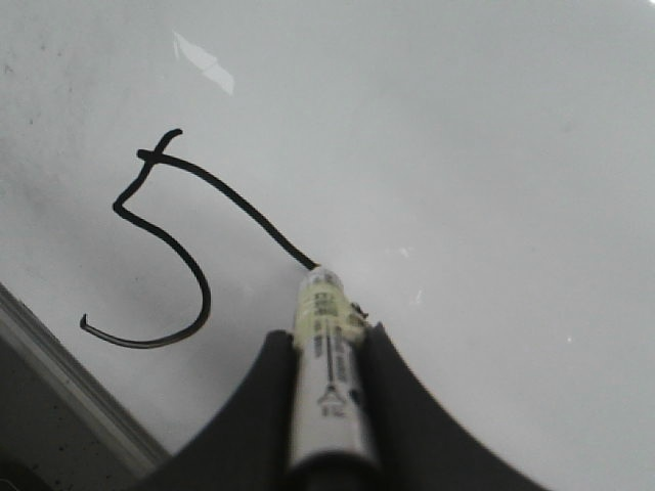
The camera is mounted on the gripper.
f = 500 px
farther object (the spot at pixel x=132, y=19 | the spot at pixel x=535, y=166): the spot at pixel x=132, y=19
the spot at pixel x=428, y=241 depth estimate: 18.5 centimeters
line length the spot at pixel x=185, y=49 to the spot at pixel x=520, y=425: 19.2 centimeters
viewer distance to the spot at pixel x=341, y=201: 19.2 centimeters
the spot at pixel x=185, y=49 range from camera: 20.1 centimeters
